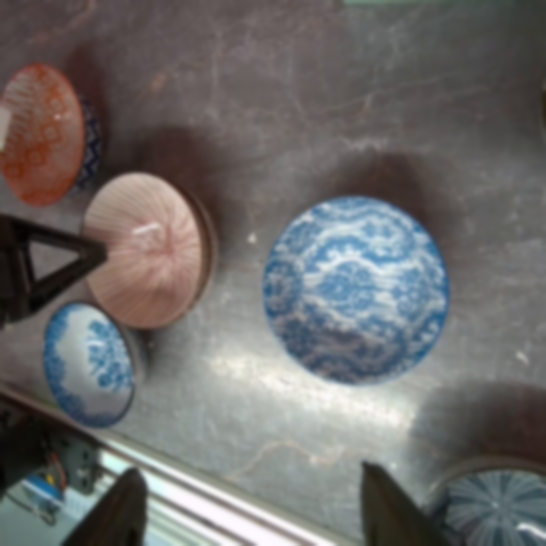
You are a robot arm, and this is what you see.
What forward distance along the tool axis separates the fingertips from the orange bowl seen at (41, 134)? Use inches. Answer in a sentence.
Only counting the approach direction, the orange bowl seen at (41, 134) is forward of the fingertip plane by 13.0 inches.
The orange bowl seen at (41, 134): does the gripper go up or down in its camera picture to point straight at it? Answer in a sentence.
Seen from the hand camera, aiming at the orange bowl seen at (41, 134) calls for a shift up.
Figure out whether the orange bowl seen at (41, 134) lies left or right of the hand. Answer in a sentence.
Relative to my fingers, the orange bowl seen at (41, 134) is on my left.
